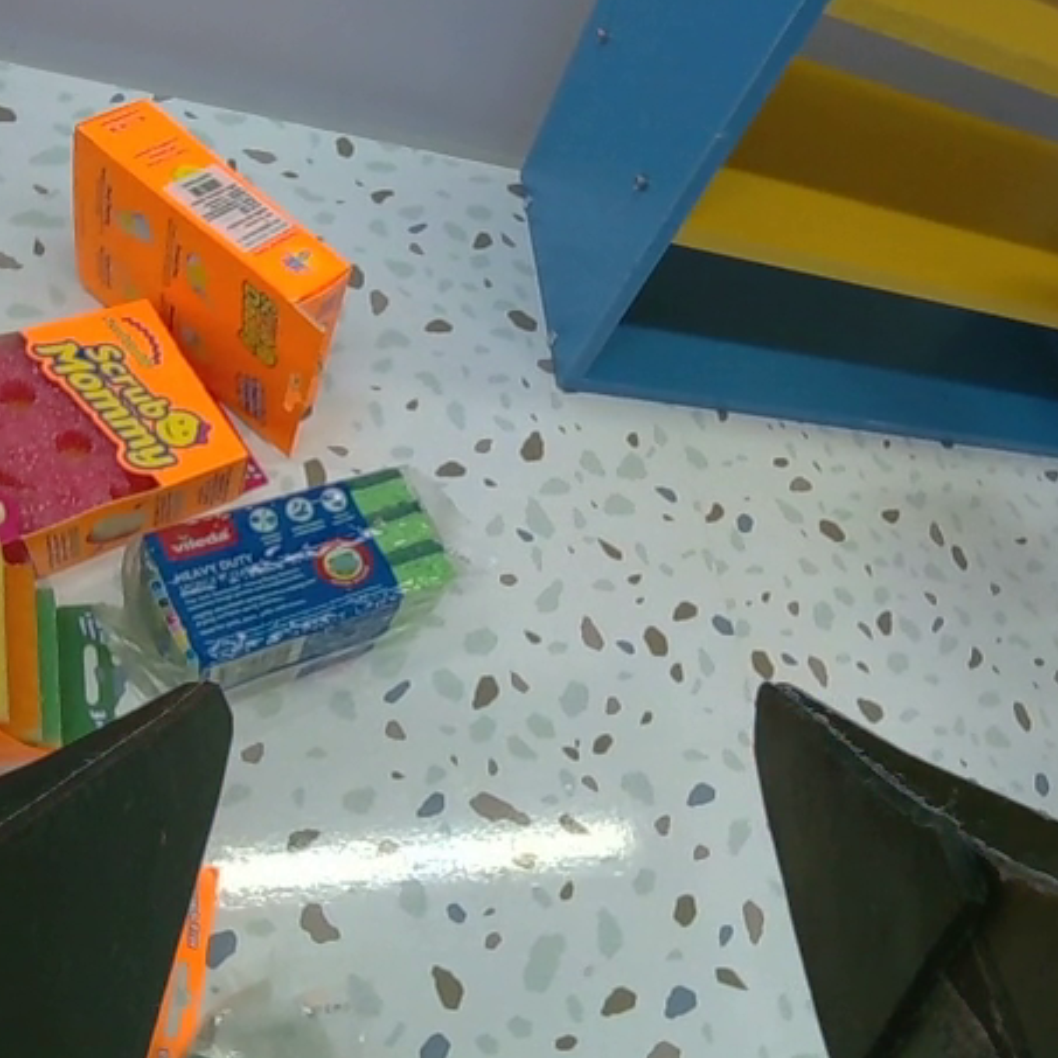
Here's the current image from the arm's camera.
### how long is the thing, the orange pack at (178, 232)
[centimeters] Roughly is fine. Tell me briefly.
Maybe 15 cm.

